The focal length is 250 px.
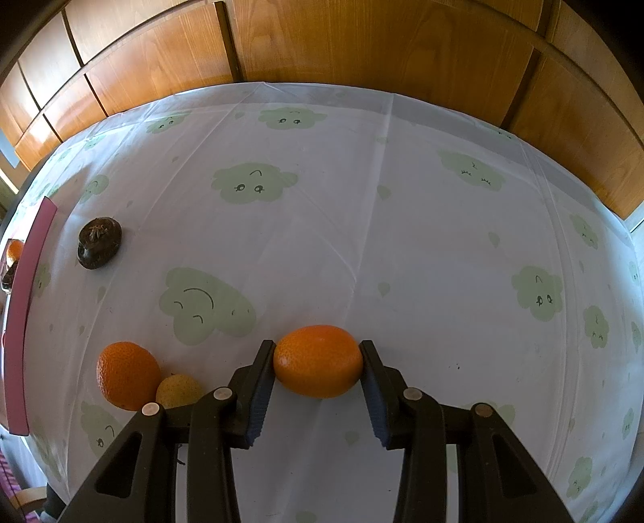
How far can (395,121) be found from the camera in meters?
0.198

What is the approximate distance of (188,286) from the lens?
0.454ft

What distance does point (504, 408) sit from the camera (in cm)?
10.4

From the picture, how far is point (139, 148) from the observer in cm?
20.3

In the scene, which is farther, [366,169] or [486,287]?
[366,169]

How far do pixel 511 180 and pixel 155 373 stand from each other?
32.2 centimetres

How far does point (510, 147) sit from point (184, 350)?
1.218 feet

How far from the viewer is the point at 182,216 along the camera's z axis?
15.9 centimetres

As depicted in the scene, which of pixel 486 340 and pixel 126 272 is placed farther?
pixel 126 272

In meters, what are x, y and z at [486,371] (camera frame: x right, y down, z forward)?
(0.101, 0.054, 0.114)

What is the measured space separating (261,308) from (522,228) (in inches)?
8.39

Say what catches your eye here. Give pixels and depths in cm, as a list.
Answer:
- table (362, 225): 15.2 cm
- oval orange fruit (318, 361): 9.5 cm

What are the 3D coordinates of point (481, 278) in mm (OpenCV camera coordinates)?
(108, -2, 137)

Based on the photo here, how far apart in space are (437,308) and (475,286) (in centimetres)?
3.4

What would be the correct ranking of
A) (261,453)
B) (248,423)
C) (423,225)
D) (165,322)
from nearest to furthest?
1. (248,423)
2. (261,453)
3. (165,322)
4. (423,225)

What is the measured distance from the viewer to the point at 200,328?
129mm

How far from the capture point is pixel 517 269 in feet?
0.453

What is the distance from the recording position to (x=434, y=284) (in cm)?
13.6
